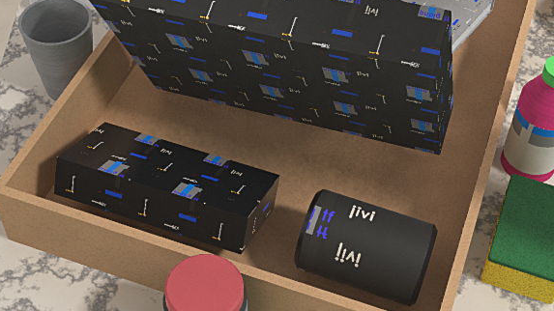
Q: Could you tell me how far apart pixel (x=370, y=276) and the sponge at (x=532, y=239) really are, in centimeters? Tell me briefly.
A: Around 15.6 centimeters.
Q: Please tell me the depth of the sponge at (x=532, y=239) as seen from the camera. Measure in centimeters. Answer in a sentence.
A: The sponge at (x=532, y=239) sits about 80.0 centimeters away.
Q: Of pixel (x=102, y=27) and the bottle at (x=542, y=121), which lies nearer to the camera? Answer in a sentence.
A: The bottle at (x=542, y=121) is closer.
